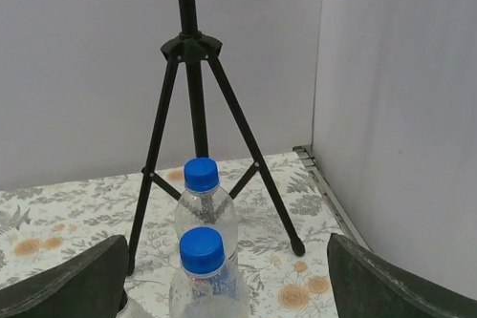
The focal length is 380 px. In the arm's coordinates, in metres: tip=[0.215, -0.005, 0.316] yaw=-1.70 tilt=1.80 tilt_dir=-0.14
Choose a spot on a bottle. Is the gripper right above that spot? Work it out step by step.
Bottle: pixel (209, 294)
Going straight down, the gripper lands: below the picture
Error right in the picture ≈ -0.021 m
Error up in the picture ≈ 0.062 m
Picture right, in the arm's axes = (cos(yaw), sin(yaw)) = (cos(-1.70), sin(-1.70)) = (-0.129, -0.992)
Picture up, in the arm's axes = (-sin(yaw), cos(yaw)) = (0.992, -0.129)
Move = error right · picture right + error up · picture up = -0.021 · (-0.129, -0.992) + 0.062 · (0.992, -0.129) = (0.064, 0.013) m
New position = tip + move = (0.215, -0.005) + (0.064, 0.013) = (0.279, 0.008) m
Distance to move = √(0.064² + 0.013²) = 0.065 m
Lined up (within 0.02 m)? 0.065 ≥ 0.02, so no
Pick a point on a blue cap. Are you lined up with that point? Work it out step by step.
Blue cap: pixel (202, 246)
Going straight down, the gripper lands: below the picture
Error right in the picture ≈ -0.024 m
Error up in the picture ≈ 0.073 m
Picture right, in the arm's axes = (cos(yaw), sin(yaw)) = (cos(-1.70), sin(-1.70)) = (-0.129, -0.992)
Picture up, in the arm's axes = (-sin(yaw), cos(yaw)) = (0.992, -0.129)
Move = error right · picture right + error up · picture up = -0.024 · (-0.129, -0.992) + 0.073 · (0.992, -0.129) = (0.076, 0.014) m
New position = tip + move = (0.215, -0.005) + (0.076, 0.014) = (0.291, 0.009) m
Distance to move = √(0.076² + 0.014²) = 0.077 m
Lined up (within 0.02 m)? 0.077 ≥ 0.02, so no
